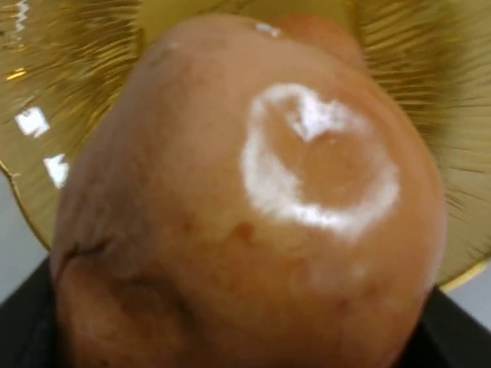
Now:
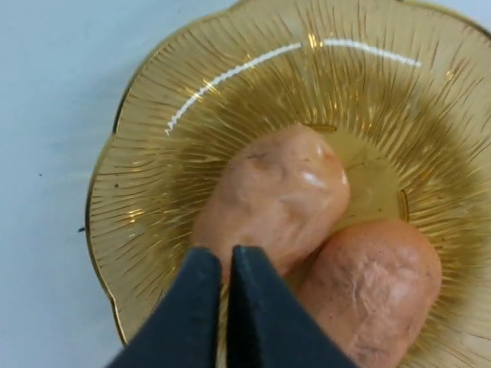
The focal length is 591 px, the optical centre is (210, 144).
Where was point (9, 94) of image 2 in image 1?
out of view
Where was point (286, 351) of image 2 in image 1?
on the gripper
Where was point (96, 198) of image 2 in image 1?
out of view
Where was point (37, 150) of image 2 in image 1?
out of view
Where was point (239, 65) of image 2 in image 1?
out of view
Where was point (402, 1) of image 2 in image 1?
out of view
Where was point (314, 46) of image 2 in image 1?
out of view
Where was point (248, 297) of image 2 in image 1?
on the gripper
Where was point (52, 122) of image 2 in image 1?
out of view
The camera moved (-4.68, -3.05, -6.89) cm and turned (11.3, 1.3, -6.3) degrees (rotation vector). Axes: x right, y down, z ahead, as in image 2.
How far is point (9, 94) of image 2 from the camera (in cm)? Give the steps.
In image 1: out of view, so can't triangulate
Depth by eye ≈ 38.1 cm
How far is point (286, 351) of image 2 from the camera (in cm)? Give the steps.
In image 1: it moves with the camera, so can't triangulate
Depth by eye ≈ 7.8 cm
